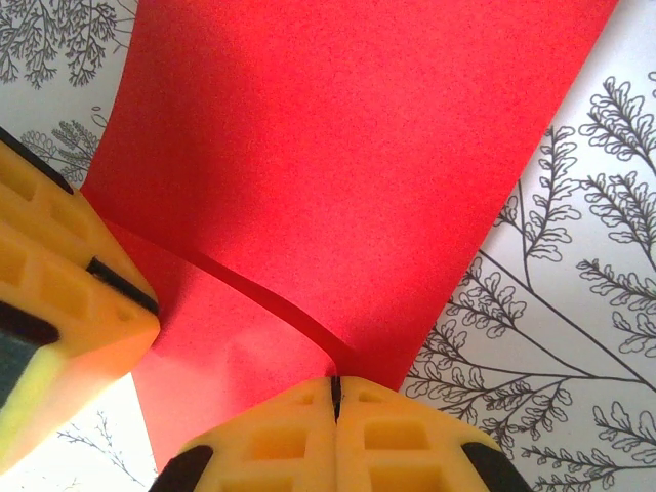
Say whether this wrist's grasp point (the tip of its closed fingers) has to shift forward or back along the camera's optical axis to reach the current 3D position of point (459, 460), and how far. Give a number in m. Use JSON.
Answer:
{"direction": "back", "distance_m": 0.035}

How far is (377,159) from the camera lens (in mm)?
86

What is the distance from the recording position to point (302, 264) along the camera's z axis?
0.306ft

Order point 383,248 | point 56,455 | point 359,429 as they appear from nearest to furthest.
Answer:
1. point 359,429
2. point 383,248
3. point 56,455

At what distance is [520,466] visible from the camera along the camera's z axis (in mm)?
85

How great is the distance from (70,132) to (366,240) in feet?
0.291

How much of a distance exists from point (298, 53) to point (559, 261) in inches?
2.78

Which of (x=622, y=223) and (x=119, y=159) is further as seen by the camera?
(x=119, y=159)

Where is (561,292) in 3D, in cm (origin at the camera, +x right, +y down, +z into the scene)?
(4.7, 0.9, 8.0)

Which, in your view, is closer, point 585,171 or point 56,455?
point 585,171

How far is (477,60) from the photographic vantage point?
7.9 centimetres

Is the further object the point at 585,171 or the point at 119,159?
the point at 119,159

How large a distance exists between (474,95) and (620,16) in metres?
0.029

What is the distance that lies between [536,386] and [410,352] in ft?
0.088

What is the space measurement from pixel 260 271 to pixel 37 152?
78mm

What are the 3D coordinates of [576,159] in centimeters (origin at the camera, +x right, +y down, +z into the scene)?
(4.8, -1.7, 7.8)

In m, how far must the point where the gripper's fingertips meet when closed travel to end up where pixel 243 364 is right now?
0.024

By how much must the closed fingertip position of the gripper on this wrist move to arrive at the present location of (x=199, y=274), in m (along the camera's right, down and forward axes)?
(-0.034, -0.029, 0.005)

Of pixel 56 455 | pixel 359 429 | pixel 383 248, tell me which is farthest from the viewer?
pixel 56 455

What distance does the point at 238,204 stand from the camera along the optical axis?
0.313 feet

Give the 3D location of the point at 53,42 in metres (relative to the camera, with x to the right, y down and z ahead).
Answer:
(-0.077, -0.056, 0.109)

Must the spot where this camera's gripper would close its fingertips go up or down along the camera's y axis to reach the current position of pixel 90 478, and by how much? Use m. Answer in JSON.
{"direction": "down", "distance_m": 0.034}

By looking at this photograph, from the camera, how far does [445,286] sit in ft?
0.280

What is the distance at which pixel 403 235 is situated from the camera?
8.6cm

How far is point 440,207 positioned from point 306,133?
0.110ft

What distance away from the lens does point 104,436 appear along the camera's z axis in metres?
0.116

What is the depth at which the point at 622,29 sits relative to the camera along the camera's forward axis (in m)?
0.074
